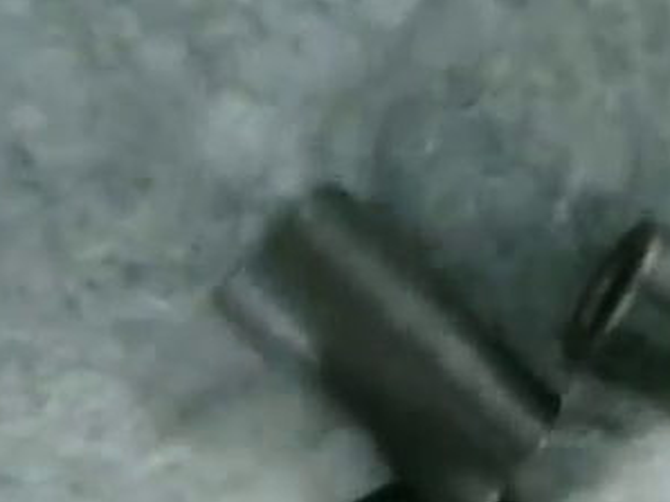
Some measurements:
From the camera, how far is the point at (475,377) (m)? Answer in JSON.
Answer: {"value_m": 0.099}
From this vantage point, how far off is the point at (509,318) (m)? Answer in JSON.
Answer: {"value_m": 0.105}
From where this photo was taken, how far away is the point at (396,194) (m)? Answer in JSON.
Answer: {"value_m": 0.104}
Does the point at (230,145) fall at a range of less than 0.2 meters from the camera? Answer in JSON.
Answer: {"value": true}
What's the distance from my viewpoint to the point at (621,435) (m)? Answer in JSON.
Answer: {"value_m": 0.106}
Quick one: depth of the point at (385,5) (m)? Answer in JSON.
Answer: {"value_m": 0.100}
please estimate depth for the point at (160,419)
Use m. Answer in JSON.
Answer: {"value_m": 0.112}
